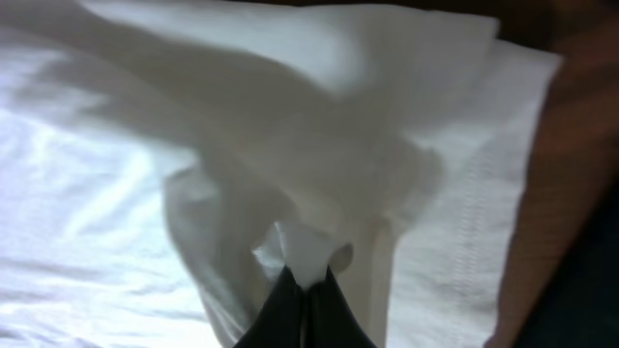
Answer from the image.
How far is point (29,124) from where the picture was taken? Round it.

~15 cm

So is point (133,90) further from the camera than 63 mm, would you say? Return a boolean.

true

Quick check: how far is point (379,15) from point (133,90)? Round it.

~11 cm

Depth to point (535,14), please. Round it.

~9 cm

